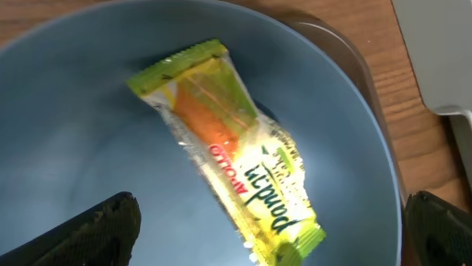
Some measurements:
Along the gripper's pointing direction, the bowl at pixel column 76, row 144 lies ahead of the fingertips by 54 mm.
The left-right offset of the bowl at pixel column 76, row 144 with respect to the end effector is 98 mm left.
